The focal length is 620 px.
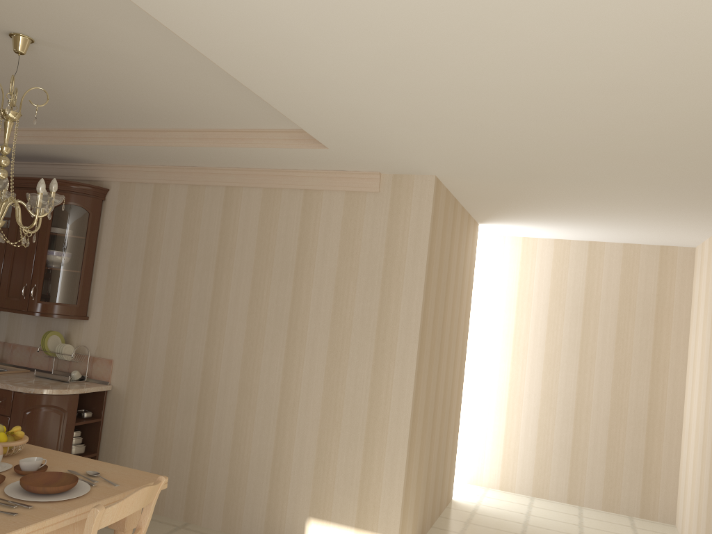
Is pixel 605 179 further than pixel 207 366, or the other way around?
pixel 207 366

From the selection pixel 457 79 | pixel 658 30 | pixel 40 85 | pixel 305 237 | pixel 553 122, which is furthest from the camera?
pixel 305 237

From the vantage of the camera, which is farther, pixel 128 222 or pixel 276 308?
pixel 128 222

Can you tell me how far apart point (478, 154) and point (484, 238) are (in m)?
3.05

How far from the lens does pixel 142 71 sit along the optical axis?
9.56 feet

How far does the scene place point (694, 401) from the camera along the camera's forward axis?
16.8ft

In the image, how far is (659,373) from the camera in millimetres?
5645

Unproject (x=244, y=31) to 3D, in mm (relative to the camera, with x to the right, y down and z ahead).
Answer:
(-383, -808, 2118)

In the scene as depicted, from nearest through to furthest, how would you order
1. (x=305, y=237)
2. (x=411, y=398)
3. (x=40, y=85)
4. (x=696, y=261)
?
1. (x=40, y=85)
2. (x=411, y=398)
3. (x=305, y=237)
4. (x=696, y=261)

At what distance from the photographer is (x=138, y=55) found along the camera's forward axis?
8.92 feet

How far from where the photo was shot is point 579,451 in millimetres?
5804

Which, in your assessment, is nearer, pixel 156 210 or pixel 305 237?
pixel 305 237

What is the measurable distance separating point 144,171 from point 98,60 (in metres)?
1.90

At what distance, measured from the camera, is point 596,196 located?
13.2ft

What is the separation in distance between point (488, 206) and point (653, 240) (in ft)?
5.88

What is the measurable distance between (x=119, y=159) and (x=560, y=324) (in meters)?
4.21

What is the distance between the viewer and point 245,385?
4.23m

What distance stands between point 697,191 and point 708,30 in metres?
2.11

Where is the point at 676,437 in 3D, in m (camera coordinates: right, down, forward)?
(2.88, 1.54, 5.55)

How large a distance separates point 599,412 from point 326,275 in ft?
10.7

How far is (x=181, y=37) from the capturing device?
2.22 meters

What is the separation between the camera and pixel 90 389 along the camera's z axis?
4.39 m

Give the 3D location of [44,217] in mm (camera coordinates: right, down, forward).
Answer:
(-2319, -365, 4595)
